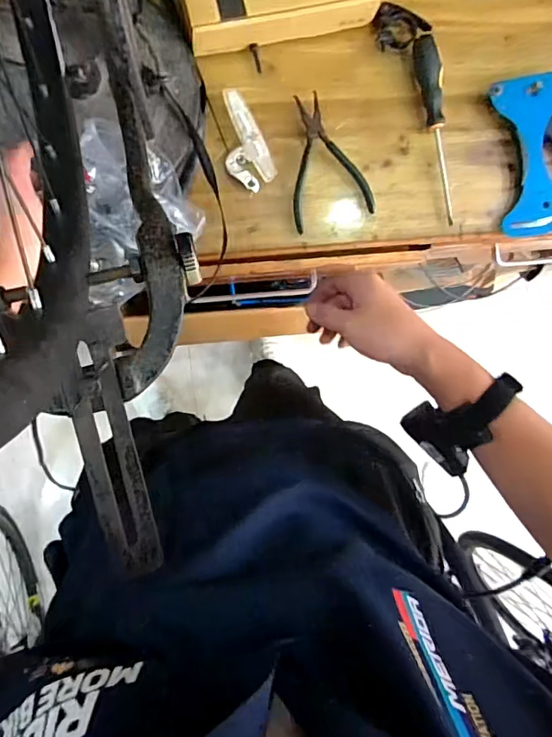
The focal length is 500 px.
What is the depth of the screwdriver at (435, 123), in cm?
62.3
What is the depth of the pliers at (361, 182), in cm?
61.4
